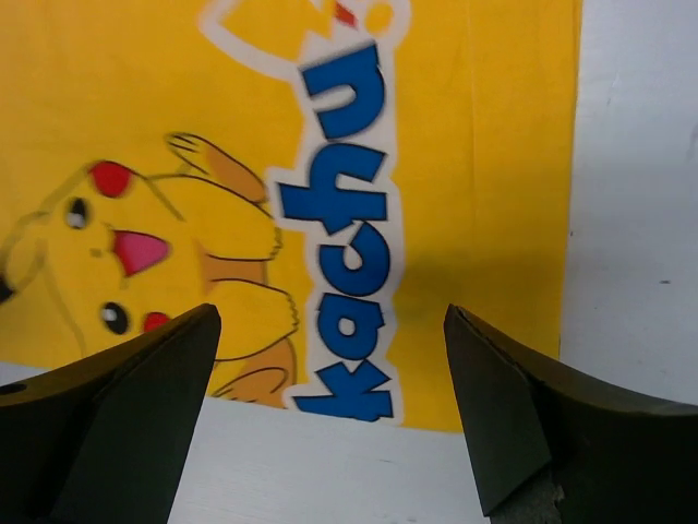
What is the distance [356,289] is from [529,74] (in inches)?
5.82

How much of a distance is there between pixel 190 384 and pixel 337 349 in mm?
166

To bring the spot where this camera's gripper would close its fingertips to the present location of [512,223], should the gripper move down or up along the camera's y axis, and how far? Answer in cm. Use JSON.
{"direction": "up", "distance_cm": 4.0}

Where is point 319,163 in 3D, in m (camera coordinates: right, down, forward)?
(-0.017, -0.061, 0.247)

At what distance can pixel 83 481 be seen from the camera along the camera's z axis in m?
0.075

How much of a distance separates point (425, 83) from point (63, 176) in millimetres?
268

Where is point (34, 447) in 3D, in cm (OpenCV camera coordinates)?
(-4.7, 2.7, 6.3)

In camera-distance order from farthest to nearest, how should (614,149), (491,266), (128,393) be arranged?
1. (491,266)
2. (614,149)
3. (128,393)

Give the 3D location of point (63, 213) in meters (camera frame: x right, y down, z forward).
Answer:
(-0.218, -0.042, 0.323)

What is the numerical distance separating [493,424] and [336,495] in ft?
0.876

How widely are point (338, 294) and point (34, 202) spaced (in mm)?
256

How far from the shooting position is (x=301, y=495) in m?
0.340

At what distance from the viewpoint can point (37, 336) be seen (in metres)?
0.383

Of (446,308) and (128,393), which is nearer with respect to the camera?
(128,393)

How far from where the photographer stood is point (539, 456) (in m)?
0.079

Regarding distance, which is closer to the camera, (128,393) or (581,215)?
(128,393)

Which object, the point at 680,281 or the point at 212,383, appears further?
the point at 212,383

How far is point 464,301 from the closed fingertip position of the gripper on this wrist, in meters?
0.121

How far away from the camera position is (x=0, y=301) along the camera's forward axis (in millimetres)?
383

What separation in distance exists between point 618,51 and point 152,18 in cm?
25.1

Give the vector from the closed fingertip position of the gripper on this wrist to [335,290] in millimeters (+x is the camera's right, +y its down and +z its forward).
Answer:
(-2, -2, 121)

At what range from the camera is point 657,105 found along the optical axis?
192 millimetres

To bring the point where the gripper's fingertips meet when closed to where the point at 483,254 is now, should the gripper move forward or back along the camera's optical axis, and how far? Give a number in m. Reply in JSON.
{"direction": "forward", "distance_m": 0.085}

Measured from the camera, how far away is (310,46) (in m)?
0.228

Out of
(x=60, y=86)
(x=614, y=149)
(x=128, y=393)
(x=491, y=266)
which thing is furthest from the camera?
(x=60, y=86)

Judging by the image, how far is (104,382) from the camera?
0.081 metres

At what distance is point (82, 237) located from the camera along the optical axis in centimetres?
32.5
